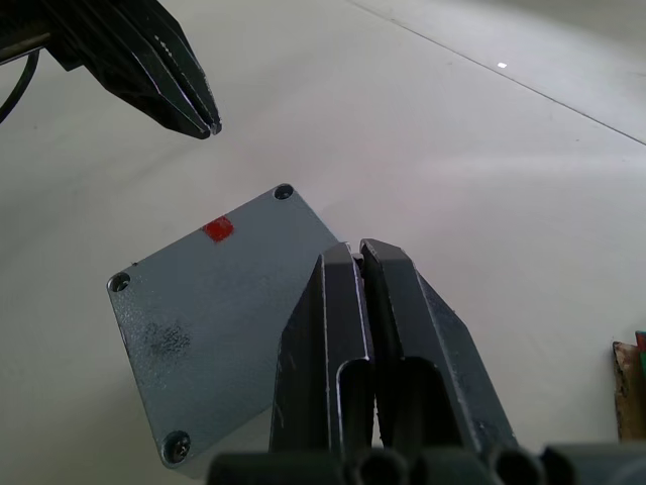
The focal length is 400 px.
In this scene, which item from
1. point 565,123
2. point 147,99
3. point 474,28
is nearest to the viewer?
point 147,99

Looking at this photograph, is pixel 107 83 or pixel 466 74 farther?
pixel 466 74

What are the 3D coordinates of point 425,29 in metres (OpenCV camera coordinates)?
(0.084, -0.169, 0.314)

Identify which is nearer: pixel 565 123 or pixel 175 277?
pixel 175 277

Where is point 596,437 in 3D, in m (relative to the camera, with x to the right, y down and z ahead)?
(0.094, 0.068, 0.133)

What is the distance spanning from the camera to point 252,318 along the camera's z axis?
0.118 meters

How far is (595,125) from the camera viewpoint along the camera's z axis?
22.4cm

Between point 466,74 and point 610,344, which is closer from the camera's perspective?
point 610,344

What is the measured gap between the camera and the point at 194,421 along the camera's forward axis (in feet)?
0.337

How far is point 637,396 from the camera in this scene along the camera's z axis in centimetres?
13.7

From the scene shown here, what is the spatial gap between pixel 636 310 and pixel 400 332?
0.147 meters

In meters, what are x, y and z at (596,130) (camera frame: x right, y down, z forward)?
(0.157, -0.062, 0.221)

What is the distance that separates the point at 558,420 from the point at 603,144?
15.7 centimetres

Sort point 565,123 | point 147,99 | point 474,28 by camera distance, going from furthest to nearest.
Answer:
point 474,28, point 565,123, point 147,99

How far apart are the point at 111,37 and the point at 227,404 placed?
0.387 ft

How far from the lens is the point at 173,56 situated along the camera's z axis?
0.429 feet

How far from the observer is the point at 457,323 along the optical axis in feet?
0.225

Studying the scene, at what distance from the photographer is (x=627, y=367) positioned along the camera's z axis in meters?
0.143

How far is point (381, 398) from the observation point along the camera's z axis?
6.7 centimetres

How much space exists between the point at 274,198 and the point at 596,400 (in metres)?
0.138

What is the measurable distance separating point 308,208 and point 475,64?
8.21 inches

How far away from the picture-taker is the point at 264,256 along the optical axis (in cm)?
13.3
